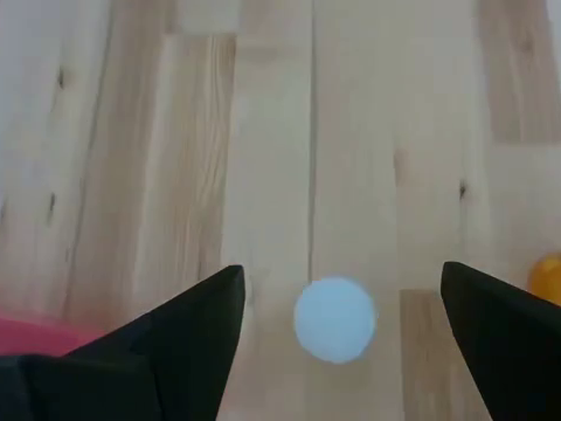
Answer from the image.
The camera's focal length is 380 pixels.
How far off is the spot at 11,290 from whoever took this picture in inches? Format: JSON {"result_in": 7.8}
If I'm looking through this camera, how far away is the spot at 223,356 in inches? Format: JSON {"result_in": 3.5}
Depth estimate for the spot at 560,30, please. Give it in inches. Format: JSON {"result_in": 7.9}
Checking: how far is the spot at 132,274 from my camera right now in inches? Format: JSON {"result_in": 7.6}
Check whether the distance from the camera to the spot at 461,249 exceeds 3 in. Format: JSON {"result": true}
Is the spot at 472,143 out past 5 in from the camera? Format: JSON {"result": true}
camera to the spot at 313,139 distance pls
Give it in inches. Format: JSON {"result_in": 7.9}
